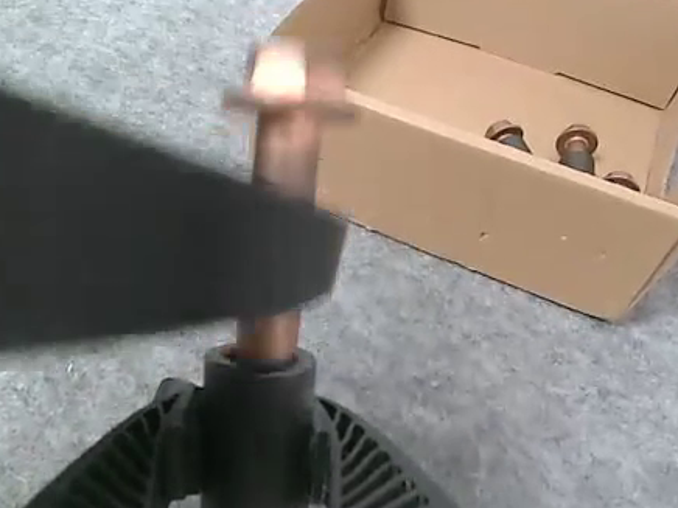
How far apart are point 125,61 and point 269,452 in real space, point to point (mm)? 332
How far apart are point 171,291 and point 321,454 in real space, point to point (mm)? 50
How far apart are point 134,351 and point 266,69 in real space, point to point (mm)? 187
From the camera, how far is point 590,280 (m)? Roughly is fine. 0.31
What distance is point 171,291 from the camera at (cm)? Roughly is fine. 8
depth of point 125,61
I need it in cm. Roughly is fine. 40
